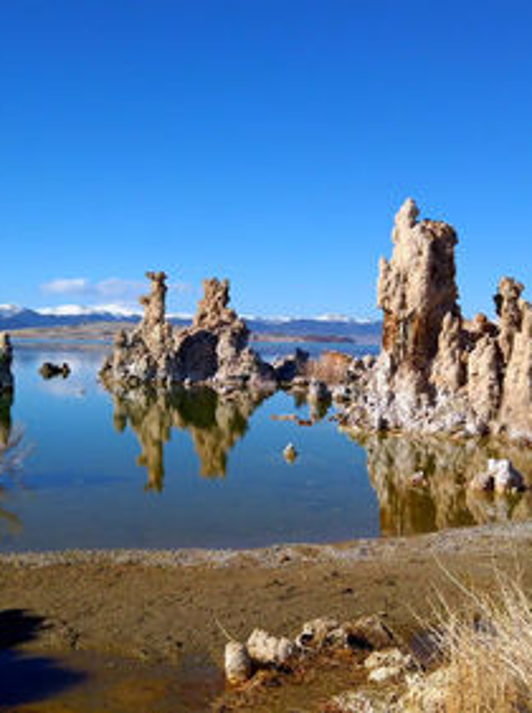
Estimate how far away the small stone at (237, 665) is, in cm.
609.4
